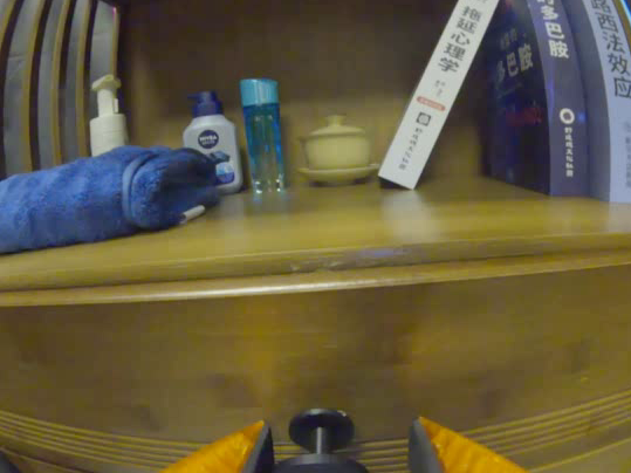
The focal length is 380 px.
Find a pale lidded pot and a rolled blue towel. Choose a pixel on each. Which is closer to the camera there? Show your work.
Pale lidded pot: pixel (337, 149), depth ≈ 35.5 cm
Rolled blue towel: pixel (91, 197), depth ≈ 18.2 cm
Comparison: 18.2 < 35.5
Closer to the camera: rolled blue towel
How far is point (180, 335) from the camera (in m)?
0.133
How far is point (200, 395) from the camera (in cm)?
14.1
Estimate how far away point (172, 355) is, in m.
0.135
